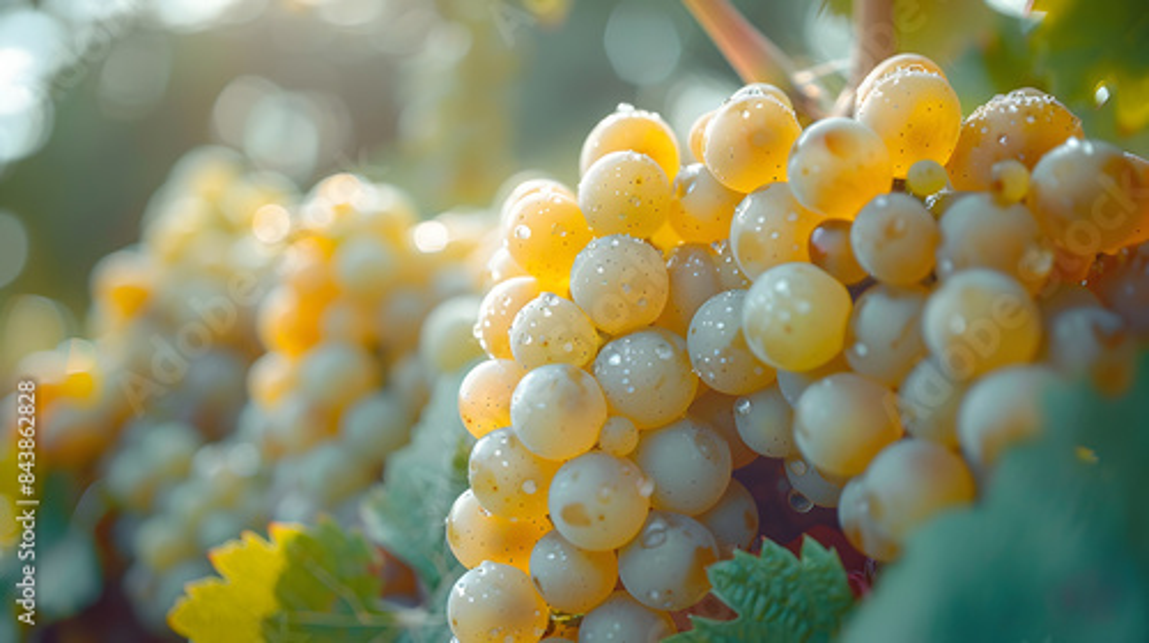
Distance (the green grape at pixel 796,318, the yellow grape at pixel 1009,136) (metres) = 0.04
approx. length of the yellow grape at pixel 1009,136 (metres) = 0.02
